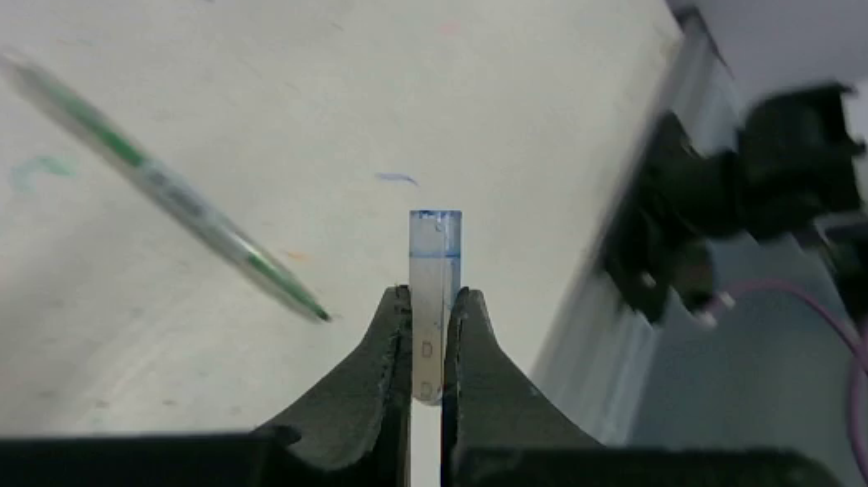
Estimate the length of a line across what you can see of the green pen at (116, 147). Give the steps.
Actual size ≈ 14.5 cm
Edge pixels: (1, 52), (326, 320)
Apparent size = √((326 − 1)² + (320 − 52)²) = 421 px
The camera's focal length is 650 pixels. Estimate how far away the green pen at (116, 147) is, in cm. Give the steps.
Depth = focal length × actual size / apparent size = 650 × 14.5 / 421 = 22.4 cm
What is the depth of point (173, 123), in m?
0.237
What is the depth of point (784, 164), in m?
0.404
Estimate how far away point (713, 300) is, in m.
0.541
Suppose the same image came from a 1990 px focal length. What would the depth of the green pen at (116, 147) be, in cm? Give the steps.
Depth = focal length × actual size / apparent size = 1990 × 14.5 / 421 = 68.5 cm
